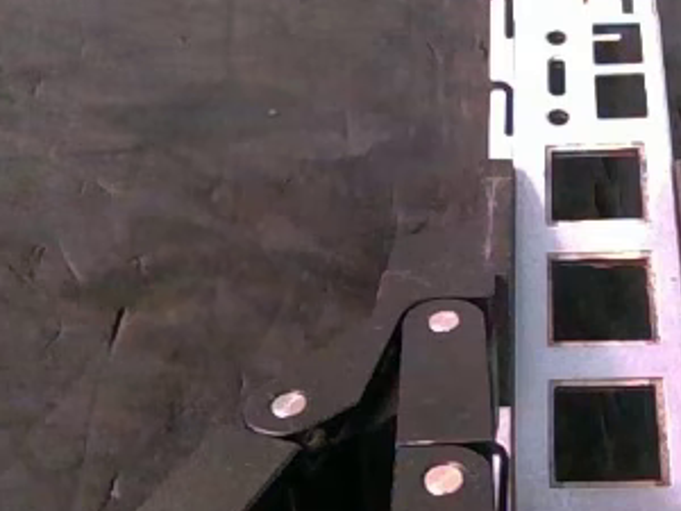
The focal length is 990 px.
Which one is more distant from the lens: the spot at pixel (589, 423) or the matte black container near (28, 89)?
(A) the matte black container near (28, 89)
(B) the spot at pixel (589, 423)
(A) the matte black container near (28, 89)
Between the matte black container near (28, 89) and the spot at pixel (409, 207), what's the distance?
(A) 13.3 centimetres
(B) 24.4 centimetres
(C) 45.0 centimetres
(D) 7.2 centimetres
(D) 7.2 centimetres
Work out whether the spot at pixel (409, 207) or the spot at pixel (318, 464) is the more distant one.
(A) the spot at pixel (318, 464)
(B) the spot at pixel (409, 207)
(B) the spot at pixel (409, 207)
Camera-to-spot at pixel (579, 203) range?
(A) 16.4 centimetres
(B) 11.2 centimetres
(A) 16.4 centimetres
